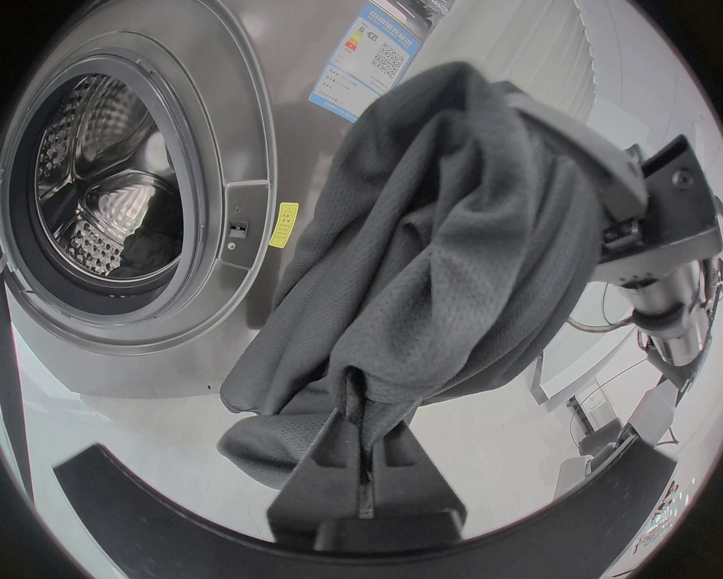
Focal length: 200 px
Estimate depth: the spot at (x=186, y=360). A rough figure will do.

26 centimetres

Find the distance between the spot at (x=209, y=421) and the camera. A rough figure will do.

34 centimetres

Give me the range from the camera to the spot at (x=190, y=333). A rough figure will do.

24 centimetres

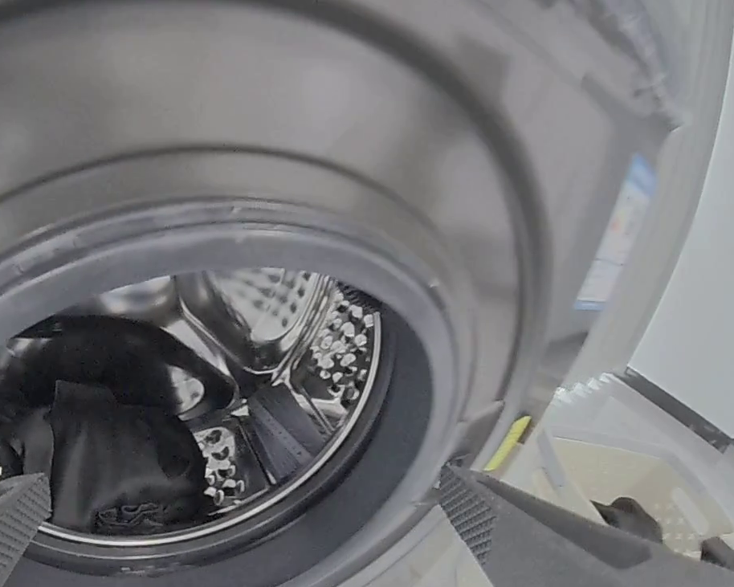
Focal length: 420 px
Estimate depth: the spot at (x=108, y=101). A rough figure will do.

9 centimetres

Find the distance between the spot at (x=38, y=416) and the camera. A rough figure will do.

33 centimetres

Give me the range from the camera to the spot at (x=441, y=192). A rough figure will do.

18 centimetres

